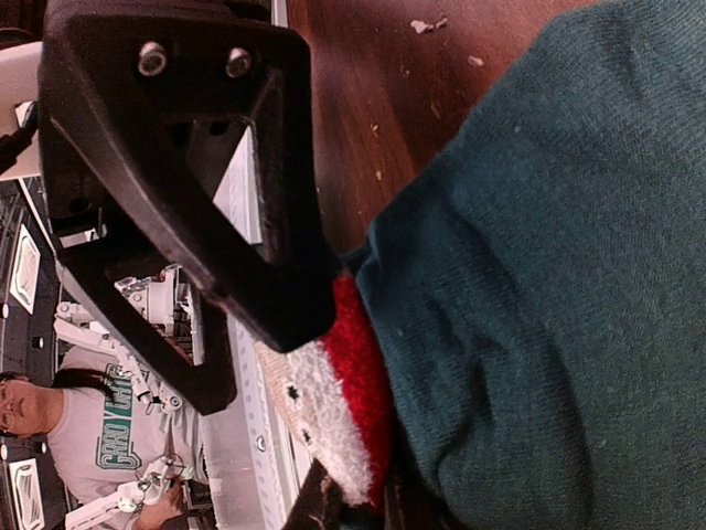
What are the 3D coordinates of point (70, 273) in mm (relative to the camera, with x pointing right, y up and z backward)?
(-91, -4, -95)

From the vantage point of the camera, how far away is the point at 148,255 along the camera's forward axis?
0.382 feet

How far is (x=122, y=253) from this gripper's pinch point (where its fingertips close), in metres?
0.101

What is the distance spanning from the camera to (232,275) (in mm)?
63

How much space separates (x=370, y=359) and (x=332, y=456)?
23mm

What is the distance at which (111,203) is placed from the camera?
10.5 cm

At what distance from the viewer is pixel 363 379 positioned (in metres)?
0.078

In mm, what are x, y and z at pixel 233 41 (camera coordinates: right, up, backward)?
(-28, 50, -71)

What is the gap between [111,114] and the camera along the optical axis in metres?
0.052

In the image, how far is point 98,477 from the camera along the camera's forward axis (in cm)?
65.7

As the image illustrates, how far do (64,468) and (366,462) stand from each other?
40.38 inches

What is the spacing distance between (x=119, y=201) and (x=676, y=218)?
9.2 cm

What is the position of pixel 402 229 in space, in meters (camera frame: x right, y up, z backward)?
(0.010, 0.008, -0.087)

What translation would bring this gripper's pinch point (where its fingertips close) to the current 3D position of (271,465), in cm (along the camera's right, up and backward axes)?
(-5.1, -6.1, -9.7)

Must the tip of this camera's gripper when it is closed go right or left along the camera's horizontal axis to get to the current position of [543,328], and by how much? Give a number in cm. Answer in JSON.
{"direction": "right", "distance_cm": 3.0}

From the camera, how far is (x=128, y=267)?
11.2cm

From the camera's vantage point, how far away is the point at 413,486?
0.069 metres

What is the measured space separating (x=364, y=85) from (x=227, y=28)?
6.1 centimetres

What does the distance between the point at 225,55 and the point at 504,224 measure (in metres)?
0.069

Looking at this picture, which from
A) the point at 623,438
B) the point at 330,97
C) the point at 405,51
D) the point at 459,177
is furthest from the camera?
the point at 330,97

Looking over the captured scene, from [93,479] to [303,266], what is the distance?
3.311ft

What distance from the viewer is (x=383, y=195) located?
0.358 ft

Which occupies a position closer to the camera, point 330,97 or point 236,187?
point 330,97

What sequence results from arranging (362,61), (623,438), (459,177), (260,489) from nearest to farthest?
(623,438) < (459,177) < (362,61) < (260,489)

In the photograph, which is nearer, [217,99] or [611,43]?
[611,43]

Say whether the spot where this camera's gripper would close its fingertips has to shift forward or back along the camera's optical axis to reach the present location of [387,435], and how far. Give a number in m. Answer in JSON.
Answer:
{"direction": "back", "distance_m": 0.017}
